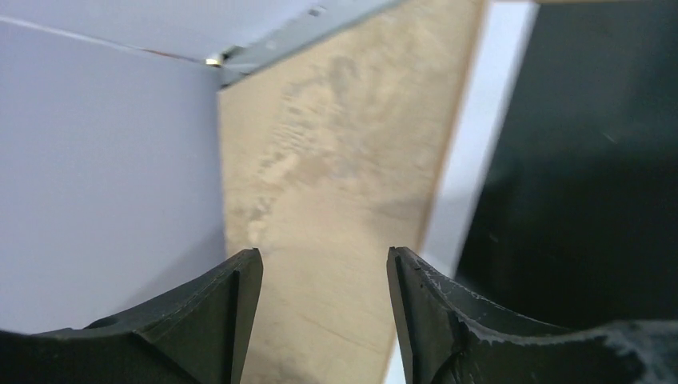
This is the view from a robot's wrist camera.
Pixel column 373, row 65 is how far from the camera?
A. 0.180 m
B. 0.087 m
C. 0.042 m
A. 0.180 m
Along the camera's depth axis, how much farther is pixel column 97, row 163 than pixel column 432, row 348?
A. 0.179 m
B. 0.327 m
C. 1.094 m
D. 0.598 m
A. 0.179 m
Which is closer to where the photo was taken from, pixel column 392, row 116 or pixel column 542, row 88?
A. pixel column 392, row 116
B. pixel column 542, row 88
B. pixel column 542, row 88
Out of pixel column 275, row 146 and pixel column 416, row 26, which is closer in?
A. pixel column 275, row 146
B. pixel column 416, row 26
B. pixel column 416, row 26
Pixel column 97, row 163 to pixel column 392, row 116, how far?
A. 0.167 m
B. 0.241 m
B. 0.241 m
